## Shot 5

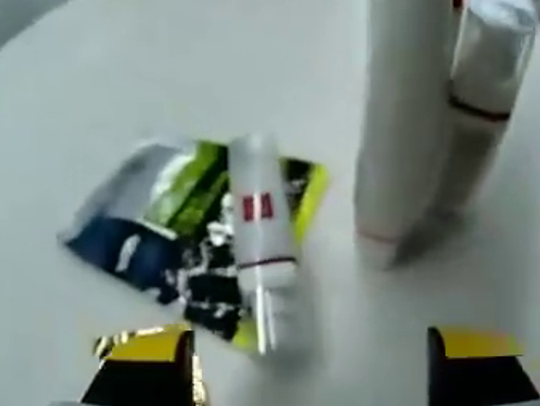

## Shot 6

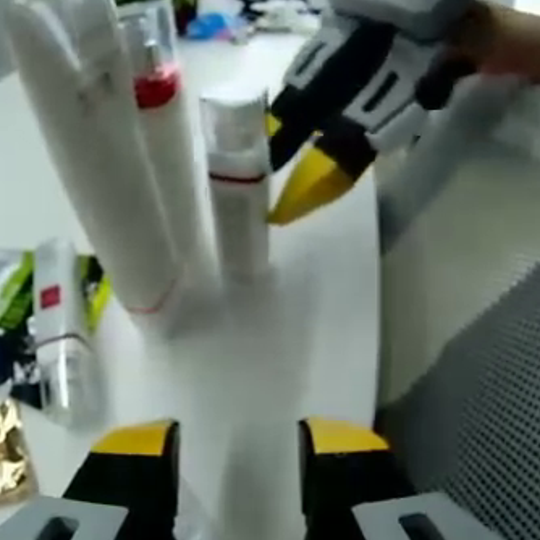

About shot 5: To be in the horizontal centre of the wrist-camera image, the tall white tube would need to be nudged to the left.
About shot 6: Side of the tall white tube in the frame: left.
